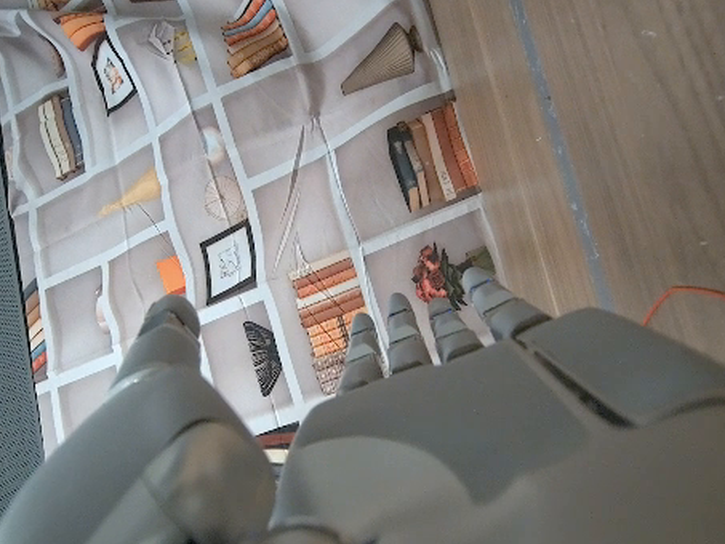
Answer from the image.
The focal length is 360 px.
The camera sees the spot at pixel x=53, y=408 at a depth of 62 centimeters.
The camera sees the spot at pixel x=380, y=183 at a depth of 54 centimeters.
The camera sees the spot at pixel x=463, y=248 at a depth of 52 centimeters.
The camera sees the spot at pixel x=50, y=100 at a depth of 70 centimeters.
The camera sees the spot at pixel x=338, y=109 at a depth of 58 centimeters.
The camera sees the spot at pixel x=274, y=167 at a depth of 59 centimeters.
